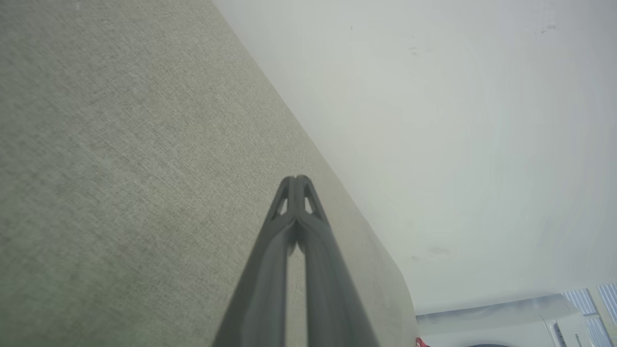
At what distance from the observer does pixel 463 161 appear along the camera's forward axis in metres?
0.659

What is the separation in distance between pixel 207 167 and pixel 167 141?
3.6 cm

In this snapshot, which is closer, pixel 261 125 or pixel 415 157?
pixel 261 125

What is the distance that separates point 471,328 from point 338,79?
1.220 meters

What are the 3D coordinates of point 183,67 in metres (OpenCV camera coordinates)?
(-0.115, -0.092, 0.217)

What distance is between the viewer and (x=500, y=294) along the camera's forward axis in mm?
1011

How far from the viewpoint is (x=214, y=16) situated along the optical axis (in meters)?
0.304

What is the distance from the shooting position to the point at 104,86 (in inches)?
5.96

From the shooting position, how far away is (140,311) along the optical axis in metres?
0.130

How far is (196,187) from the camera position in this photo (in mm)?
182

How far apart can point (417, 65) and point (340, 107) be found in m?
0.201

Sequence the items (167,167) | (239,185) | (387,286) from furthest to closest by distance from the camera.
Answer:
(387,286) → (239,185) → (167,167)

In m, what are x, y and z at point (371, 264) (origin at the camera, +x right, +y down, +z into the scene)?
(0.112, 0.172, 0.414)

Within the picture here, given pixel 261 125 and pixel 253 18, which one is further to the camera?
pixel 253 18

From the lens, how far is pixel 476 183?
2.282 ft

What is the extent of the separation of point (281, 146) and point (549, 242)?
106.0 cm

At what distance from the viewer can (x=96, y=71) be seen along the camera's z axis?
150 millimetres

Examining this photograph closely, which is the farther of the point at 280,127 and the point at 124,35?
the point at 280,127

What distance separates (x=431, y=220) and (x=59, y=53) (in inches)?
36.24

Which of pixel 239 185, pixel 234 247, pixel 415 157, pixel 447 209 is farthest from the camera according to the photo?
pixel 447 209

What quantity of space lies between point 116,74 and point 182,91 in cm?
5.1

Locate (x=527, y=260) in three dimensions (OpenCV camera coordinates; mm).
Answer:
(836, 358, 860)

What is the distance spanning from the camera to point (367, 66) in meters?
0.556
